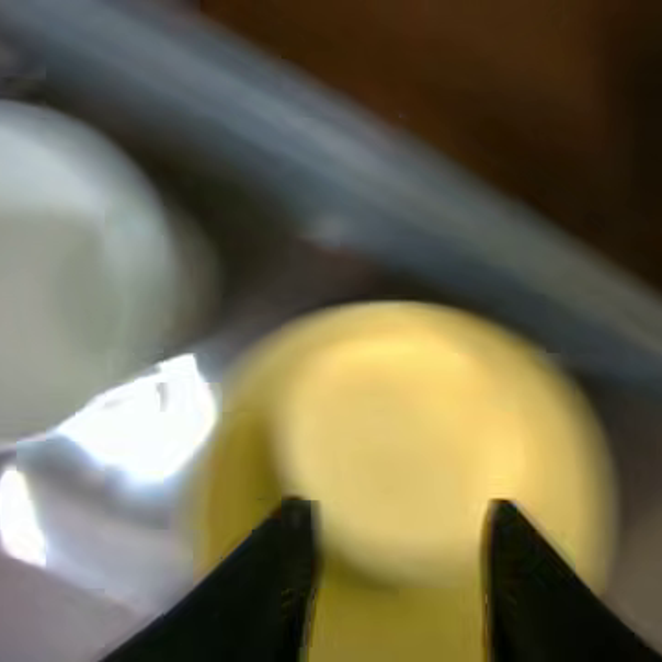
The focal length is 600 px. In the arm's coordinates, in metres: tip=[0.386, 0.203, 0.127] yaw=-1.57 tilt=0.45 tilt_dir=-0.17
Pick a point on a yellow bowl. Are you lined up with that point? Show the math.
Yellow bowl: at (418, 442)
Going straight down, the gripper lands at: (367, 430)
Gap right in the image ≈ 0.018 m
Gap up in the image ≈ -0.004 m
Image right, in the arm's axes = (cos(yaw), sin(yaw)) = (cos(-1.57), sin(-1.57)) = (0.001, -1.000)
Image up, in the arm's axes = (-sin(yaw), cos(yaw)) = (1.000, 0.001)
Move = gap right × image right + gap up × image up = 0.018 × (0.001, -1.000) + (-0.004) × (1.000, 0.001) = (-0.004, -0.018) m
Target = tip + move = (0.386, 0.203) + (-0.004, -0.018) = (0.382, 0.185) m
Length of the move = √((-0.004)² + (-0.018)²) = 0.018 m
Lined up (within 0.02 m)? 0.018 < 0.02, so yes
